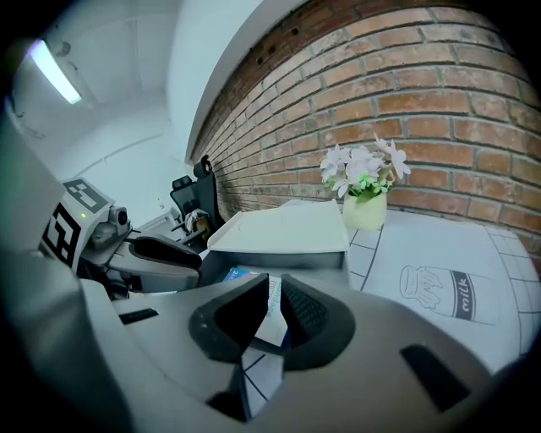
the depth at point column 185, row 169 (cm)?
Roughly 208.0 cm.
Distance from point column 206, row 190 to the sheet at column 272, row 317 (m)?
Straight line: 1.132 m.
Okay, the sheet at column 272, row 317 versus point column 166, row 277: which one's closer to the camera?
Point column 166, row 277 is closest.
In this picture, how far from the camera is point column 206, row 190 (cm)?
104.5 cm.
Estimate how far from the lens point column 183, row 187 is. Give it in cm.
I'd say 188.3 cm.
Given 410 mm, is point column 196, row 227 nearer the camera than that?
no
